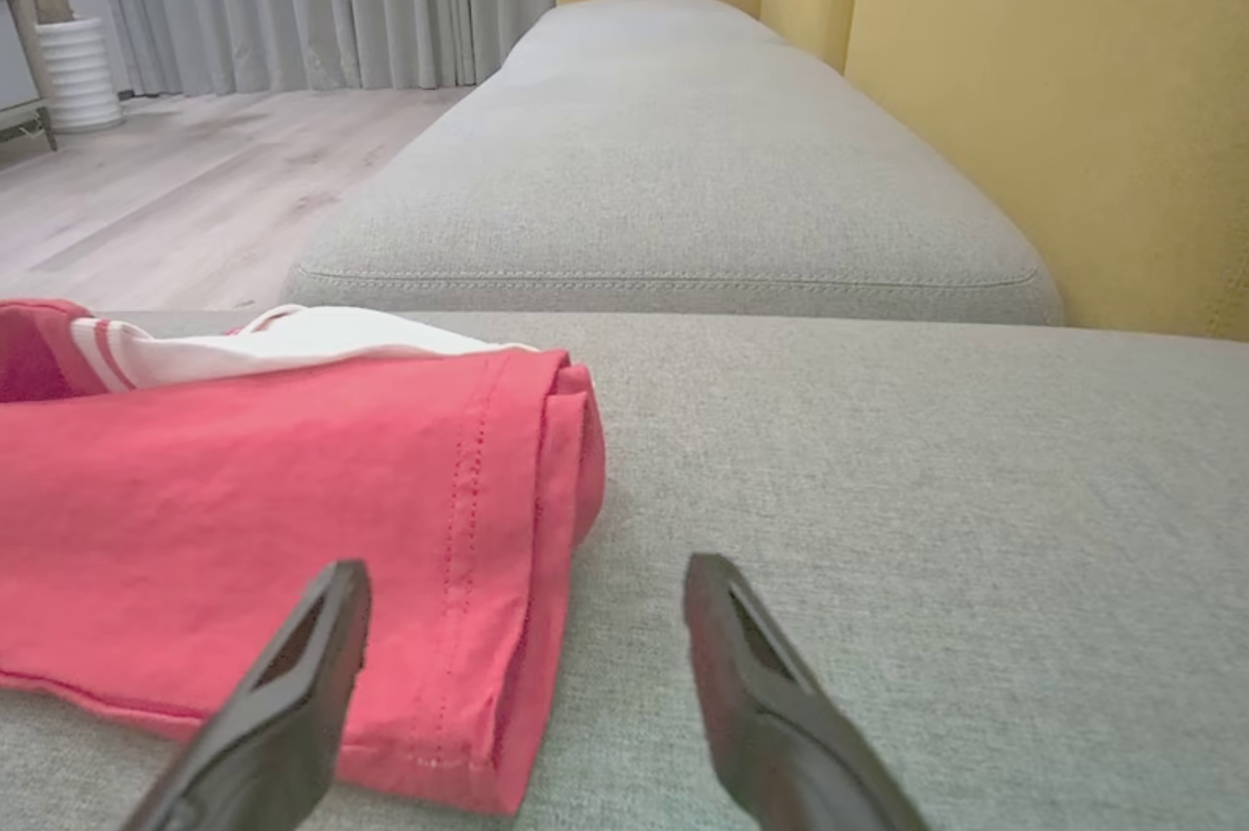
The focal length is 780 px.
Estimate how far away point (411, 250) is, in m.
0.542
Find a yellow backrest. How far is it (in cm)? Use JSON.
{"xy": [1205, 67], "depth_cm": 42.9}
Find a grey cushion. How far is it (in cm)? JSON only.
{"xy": [1128, 556], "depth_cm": 20.0}
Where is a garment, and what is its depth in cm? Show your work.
Position in the image: (75, 541)
Edge pixels: (2, 682), (82, 312)
Size in the image = sqrt((82 - 2)**2 + (682 - 312)**2) = 379 px
Actual size ~ 8.9 cm
Depth = focal length * actual size / size in the image = 780 * 8.9 / 379 = 18.3 cm
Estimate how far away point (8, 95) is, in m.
2.425
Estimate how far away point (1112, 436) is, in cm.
25.0
